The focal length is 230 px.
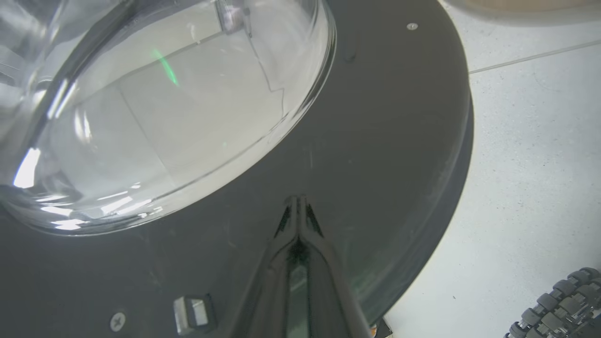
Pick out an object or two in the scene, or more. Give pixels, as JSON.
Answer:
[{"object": "studded wheel", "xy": [558, 310]}, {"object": "glass bowl", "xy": [155, 103]}]

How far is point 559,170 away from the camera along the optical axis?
1.246 ft
